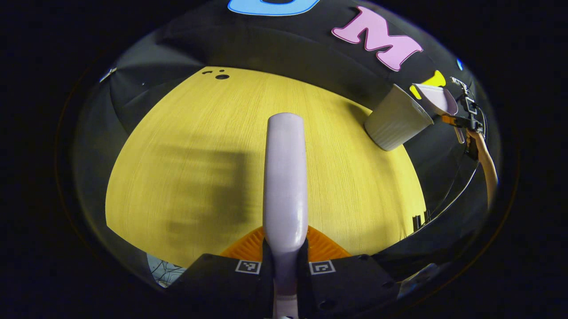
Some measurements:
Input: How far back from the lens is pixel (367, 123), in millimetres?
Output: 448 mm
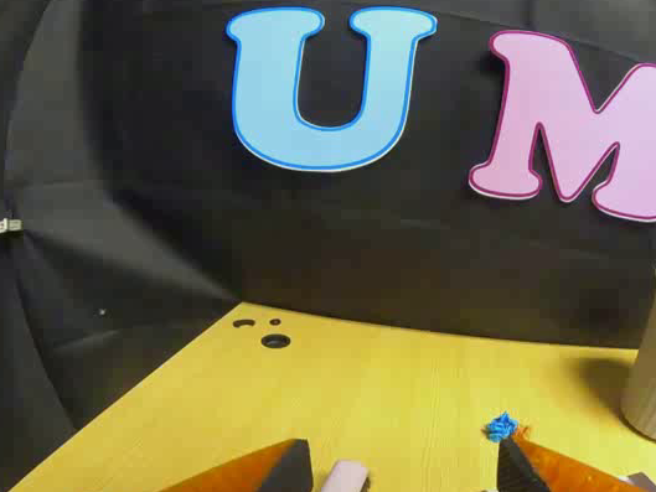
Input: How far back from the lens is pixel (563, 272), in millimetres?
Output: 603 mm
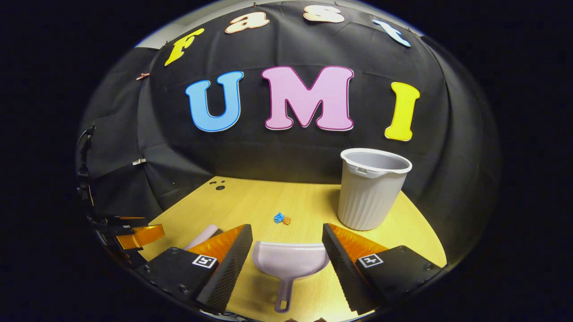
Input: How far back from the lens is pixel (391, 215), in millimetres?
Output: 415 mm
